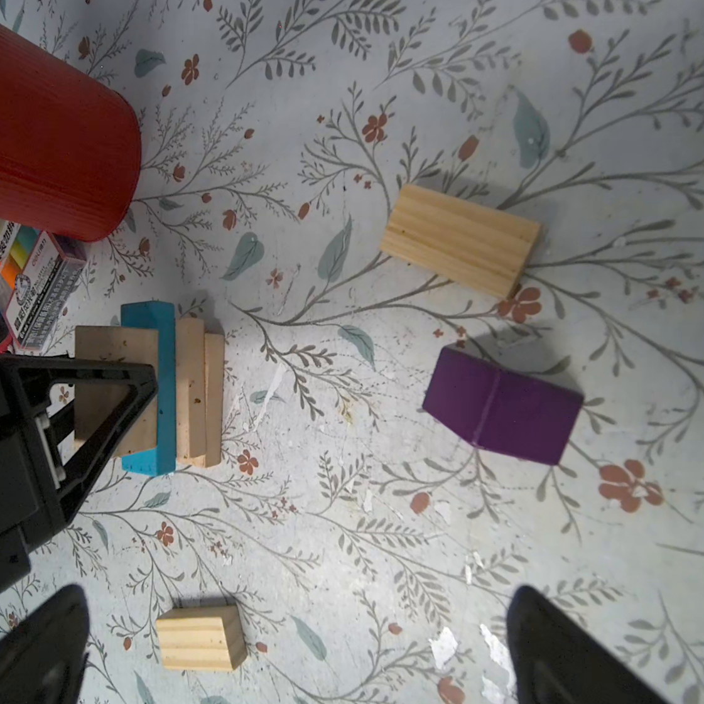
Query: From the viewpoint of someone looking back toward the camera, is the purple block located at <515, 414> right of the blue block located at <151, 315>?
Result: no
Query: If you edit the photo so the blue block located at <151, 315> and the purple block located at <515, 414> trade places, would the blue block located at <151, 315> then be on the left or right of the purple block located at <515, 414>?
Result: right
